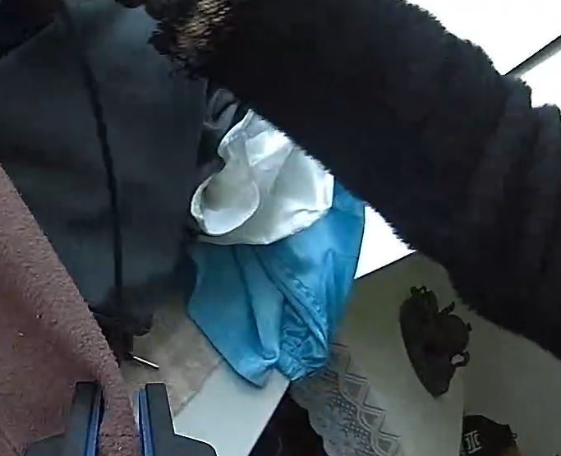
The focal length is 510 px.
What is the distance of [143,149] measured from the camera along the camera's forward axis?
0.840 feet

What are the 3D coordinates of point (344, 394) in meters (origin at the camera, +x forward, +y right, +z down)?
(0.918, 0.132, 0.305)

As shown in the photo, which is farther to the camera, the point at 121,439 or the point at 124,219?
the point at 124,219

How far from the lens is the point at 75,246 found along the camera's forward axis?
230 millimetres

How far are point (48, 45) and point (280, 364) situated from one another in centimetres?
30.5

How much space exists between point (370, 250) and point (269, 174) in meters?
0.368

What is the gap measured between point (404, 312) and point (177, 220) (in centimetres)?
95.0

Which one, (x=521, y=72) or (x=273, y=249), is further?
(x=521, y=72)

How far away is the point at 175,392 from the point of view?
0.318 m

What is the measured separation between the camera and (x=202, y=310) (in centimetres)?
37.2

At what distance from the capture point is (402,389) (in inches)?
39.21

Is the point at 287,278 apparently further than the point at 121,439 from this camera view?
Yes

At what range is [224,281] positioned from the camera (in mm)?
393

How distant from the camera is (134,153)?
0.252 metres

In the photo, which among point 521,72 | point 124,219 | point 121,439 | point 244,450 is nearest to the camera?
point 121,439

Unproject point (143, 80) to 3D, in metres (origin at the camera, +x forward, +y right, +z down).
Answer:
(0.256, -0.070, -0.079)

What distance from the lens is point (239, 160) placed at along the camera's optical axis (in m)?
0.308

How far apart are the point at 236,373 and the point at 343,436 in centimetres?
67.0

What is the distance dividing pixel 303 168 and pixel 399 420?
0.731 meters

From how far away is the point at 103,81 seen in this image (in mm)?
239

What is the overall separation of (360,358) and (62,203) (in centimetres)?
76.2

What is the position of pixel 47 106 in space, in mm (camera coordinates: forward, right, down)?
(219, -108, -60)

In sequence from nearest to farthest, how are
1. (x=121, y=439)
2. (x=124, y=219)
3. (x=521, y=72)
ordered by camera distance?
1. (x=121, y=439)
2. (x=124, y=219)
3. (x=521, y=72)
